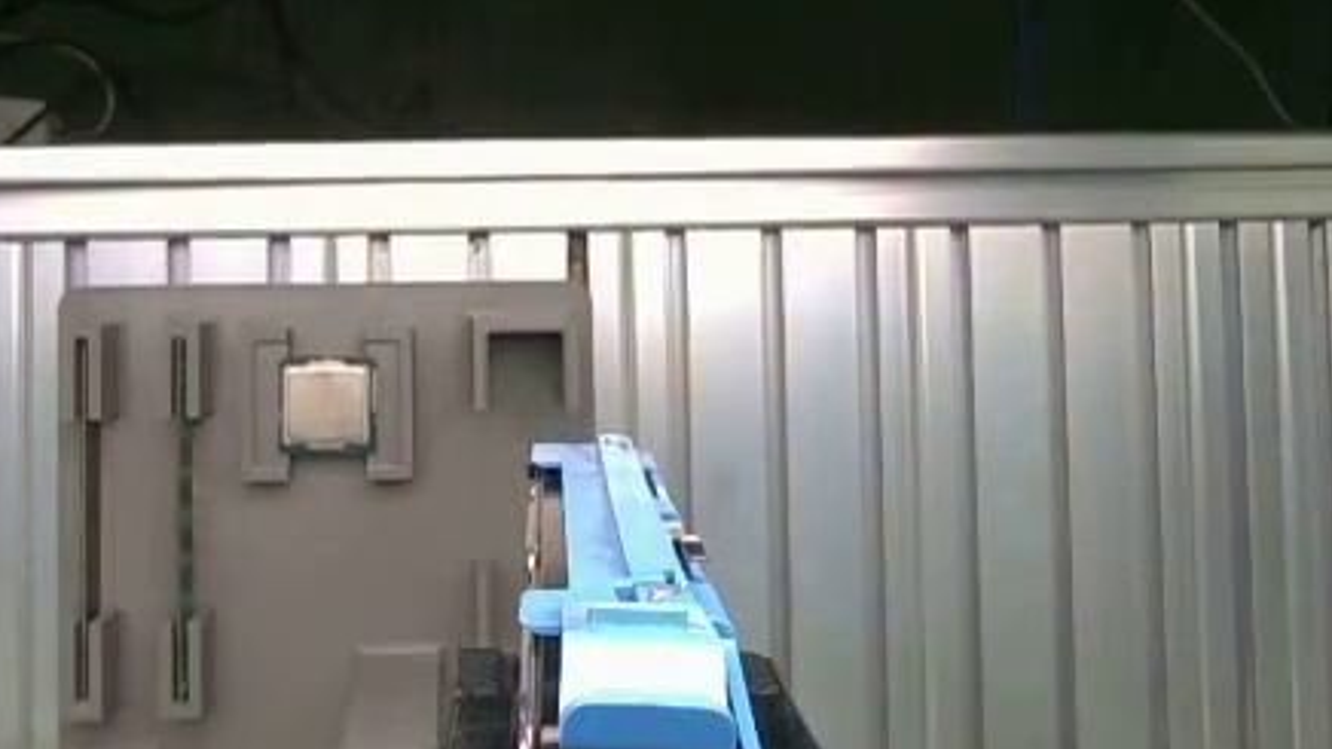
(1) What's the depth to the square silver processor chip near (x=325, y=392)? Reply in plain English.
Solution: The estimated depth of the square silver processor chip near (x=325, y=392) from the camera is 45.8 centimeters.
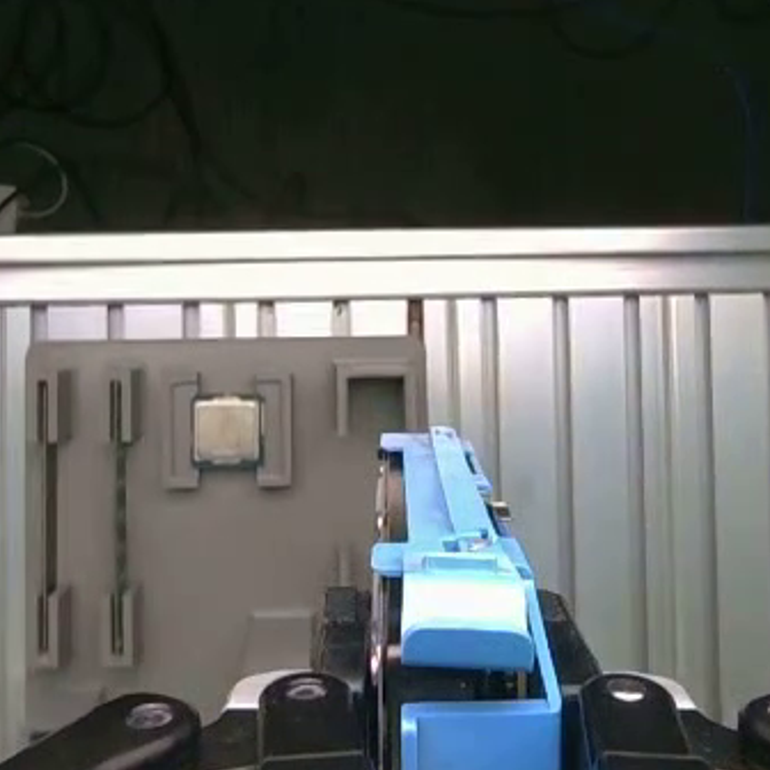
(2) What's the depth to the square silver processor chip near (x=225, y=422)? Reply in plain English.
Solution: The estimated depth of the square silver processor chip near (x=225, y=422) from the camera is 45.7 centimeters.
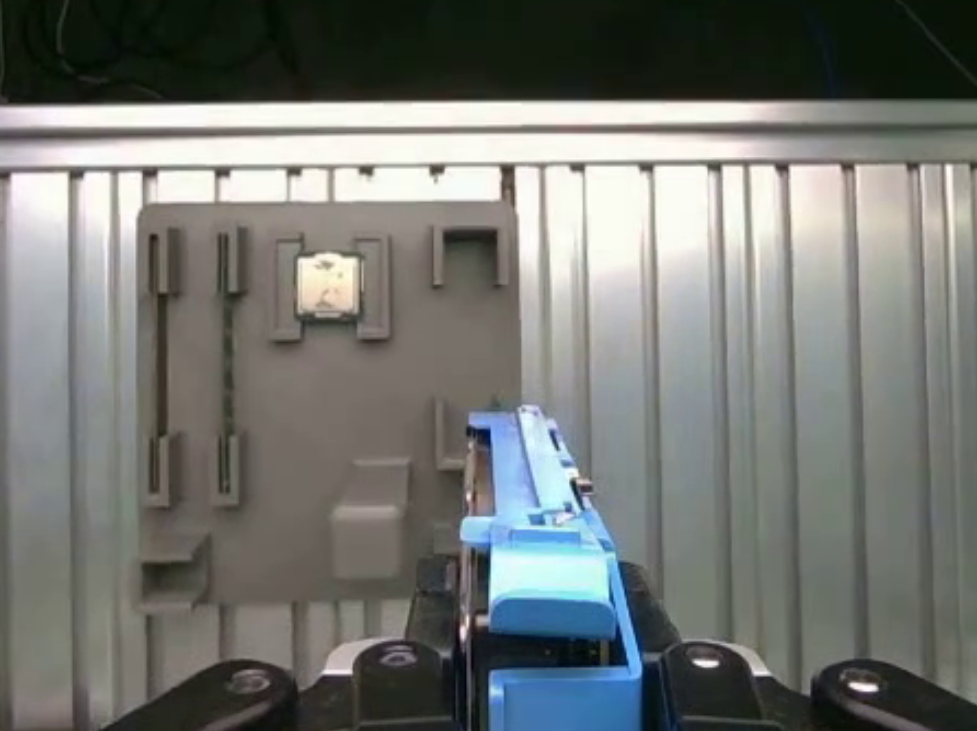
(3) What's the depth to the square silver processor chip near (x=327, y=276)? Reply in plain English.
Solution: The estimated depth of the square silver processor chip near (x=327, y=276) from the camera is 46.0 centimeters.
